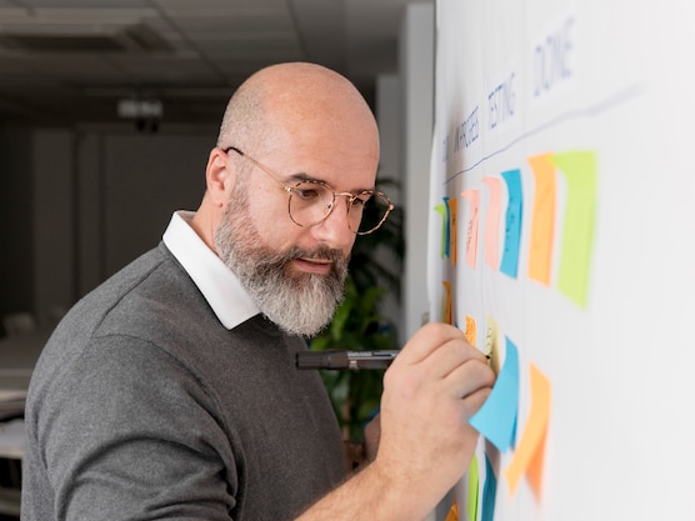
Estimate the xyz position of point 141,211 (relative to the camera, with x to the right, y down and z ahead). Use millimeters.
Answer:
(-2894, -686, 12189)

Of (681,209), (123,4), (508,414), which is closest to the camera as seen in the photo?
(681,209)

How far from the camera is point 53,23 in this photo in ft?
16.8

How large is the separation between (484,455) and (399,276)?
544cm

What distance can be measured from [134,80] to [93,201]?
190 inches

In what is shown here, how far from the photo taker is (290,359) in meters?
1.35

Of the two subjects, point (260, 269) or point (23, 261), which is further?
point (23, 261)

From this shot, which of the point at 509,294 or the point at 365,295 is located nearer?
the point at 509,294

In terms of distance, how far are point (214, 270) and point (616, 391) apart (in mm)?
854

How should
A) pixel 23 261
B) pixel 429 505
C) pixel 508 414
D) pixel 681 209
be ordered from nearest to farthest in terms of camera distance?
pixel 681 209 → pixel 508 414 → pixel 429 505 → pixel 23 261

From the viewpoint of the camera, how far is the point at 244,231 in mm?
1170

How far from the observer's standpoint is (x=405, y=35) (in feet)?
16.1

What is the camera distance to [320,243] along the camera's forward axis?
110cm

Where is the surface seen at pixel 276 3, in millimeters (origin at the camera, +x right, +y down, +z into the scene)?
(-383, -1396, 4690)

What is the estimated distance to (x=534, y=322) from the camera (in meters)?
0.58

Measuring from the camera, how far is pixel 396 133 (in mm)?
7435

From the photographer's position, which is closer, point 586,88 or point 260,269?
point 586,88

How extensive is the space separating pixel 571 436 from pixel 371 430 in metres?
1.00

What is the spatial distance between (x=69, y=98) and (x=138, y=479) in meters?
8.77

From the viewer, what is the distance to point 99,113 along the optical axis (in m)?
10.4

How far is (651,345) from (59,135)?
12.5 meters

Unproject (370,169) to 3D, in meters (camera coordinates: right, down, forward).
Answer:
(0.03, -0.12, 1.09)

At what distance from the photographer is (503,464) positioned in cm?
69
